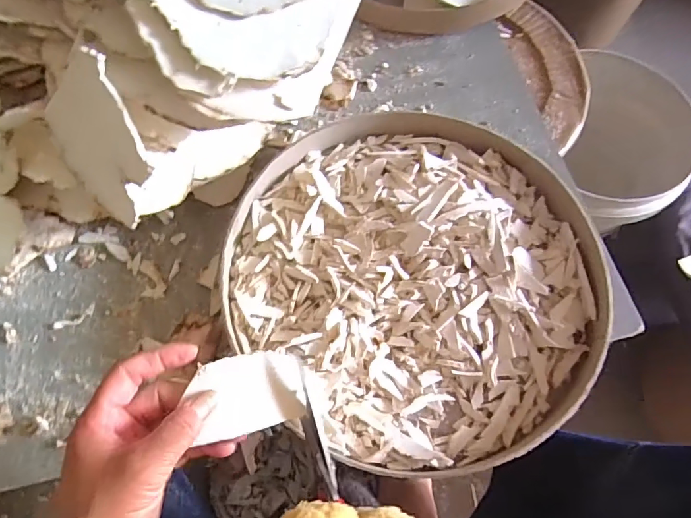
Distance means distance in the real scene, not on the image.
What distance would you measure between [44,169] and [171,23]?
171mm

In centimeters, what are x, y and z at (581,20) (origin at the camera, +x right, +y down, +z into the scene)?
(55.7, -56.2, 110.2)

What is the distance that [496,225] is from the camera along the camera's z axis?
1.271ft

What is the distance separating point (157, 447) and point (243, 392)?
6.1cm

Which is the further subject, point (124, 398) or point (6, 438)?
point (6, 438)

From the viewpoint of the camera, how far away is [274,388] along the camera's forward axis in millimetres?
292

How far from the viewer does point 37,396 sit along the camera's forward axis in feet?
1.20

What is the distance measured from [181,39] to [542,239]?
32.6 cm

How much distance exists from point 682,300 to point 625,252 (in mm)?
132

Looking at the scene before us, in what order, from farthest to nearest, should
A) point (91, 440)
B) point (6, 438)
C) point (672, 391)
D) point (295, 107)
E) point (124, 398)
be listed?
point (672, 391) > point (6, 438) > point (295, 107) > point (124, 398) > point (91, 440)

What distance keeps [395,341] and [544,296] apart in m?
0.13

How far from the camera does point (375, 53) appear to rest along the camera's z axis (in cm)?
50.8

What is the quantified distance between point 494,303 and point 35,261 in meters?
0.41

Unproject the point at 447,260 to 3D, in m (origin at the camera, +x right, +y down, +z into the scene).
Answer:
(0.087, 0.001, 0.394)

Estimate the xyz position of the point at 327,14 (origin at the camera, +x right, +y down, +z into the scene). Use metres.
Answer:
(-0.012, -0.166, 0.310)

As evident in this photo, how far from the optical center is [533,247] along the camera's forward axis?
40.0 cm

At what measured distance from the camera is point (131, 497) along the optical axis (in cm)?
23.2

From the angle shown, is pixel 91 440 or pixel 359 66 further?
pixel 359 66

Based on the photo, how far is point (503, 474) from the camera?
1.360 feet

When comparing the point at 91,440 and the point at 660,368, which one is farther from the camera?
the point at 660,368

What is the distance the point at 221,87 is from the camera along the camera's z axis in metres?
0.29

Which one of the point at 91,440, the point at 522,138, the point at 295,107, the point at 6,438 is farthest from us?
the point at 522,138

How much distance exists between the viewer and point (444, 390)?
363mm
